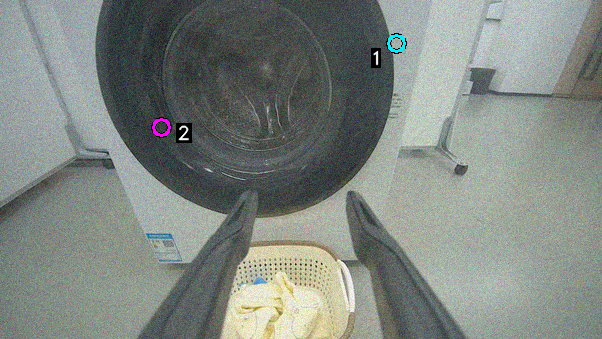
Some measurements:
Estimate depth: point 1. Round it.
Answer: 15 inches
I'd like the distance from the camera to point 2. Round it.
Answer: 17 inches
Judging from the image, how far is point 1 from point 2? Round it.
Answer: 17 inches
